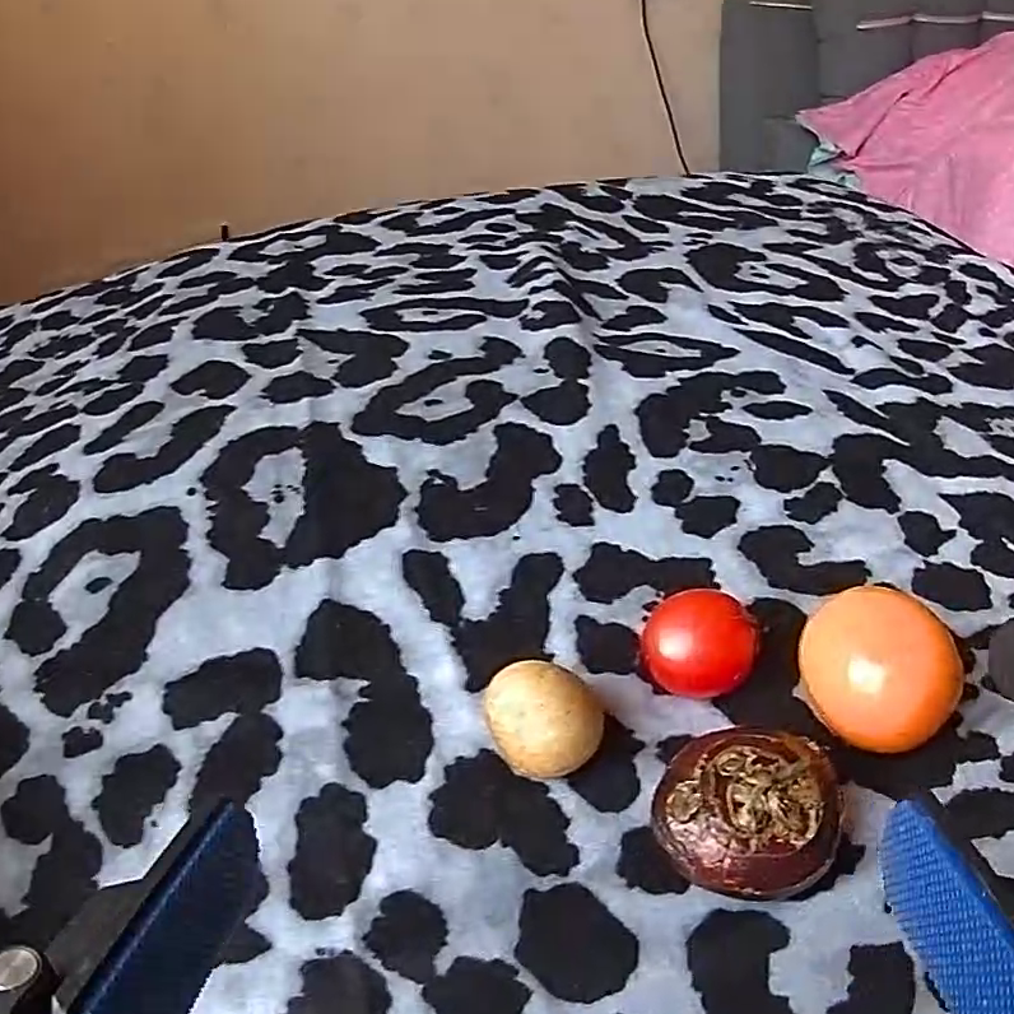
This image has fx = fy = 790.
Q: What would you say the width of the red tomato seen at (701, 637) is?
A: 2.8 cm.
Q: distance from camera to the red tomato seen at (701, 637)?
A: 18.6 cm.
